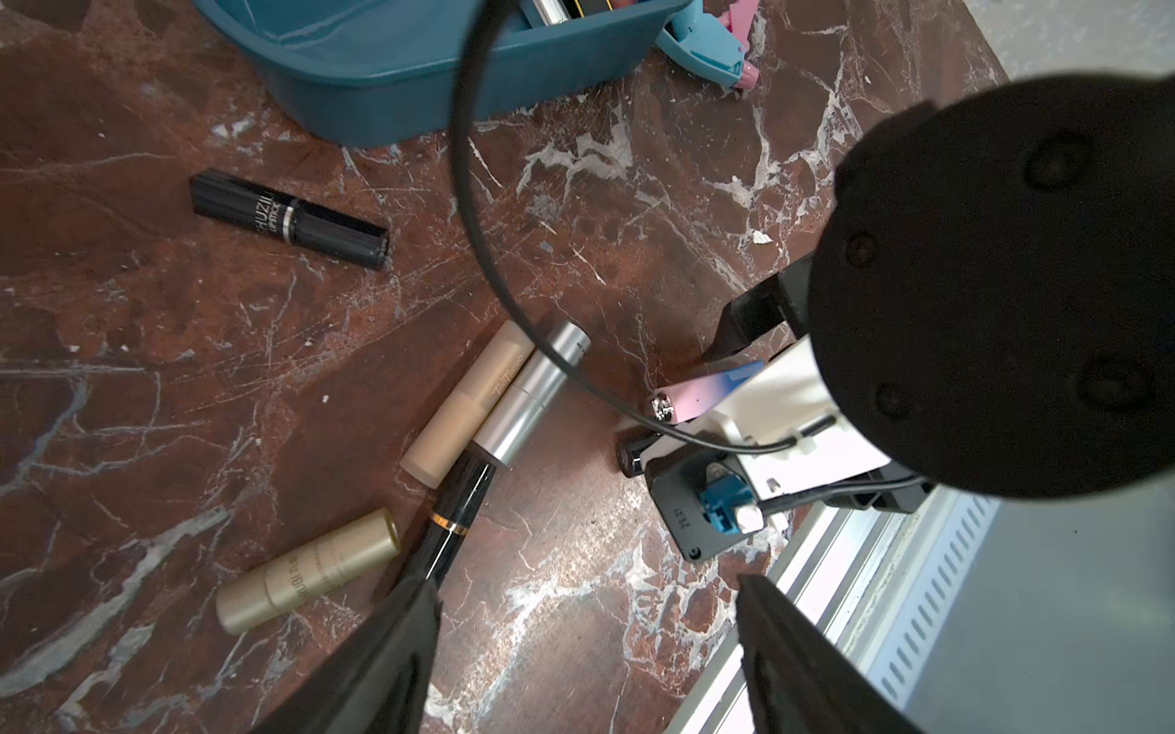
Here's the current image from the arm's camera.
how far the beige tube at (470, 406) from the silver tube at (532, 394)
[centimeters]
Estimated: 3.0 centimeters.

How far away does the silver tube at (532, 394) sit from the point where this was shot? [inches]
About 8.0 inches from the camera.

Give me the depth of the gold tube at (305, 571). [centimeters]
It's 16.7 centimeters away.

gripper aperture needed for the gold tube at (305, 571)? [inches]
Maybe 0.8 inches.

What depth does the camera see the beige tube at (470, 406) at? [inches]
Roughly 7.7 inches from the viewpoint.

